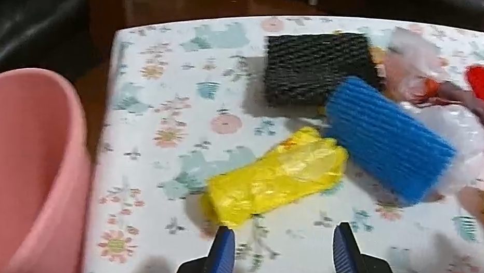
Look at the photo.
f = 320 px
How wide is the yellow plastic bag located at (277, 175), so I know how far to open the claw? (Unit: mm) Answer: 33 mm.
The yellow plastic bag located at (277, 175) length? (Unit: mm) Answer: 97 mm.
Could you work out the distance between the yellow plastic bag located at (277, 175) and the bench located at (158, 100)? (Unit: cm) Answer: 13.3 cm.
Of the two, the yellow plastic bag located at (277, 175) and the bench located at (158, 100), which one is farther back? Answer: The bench.
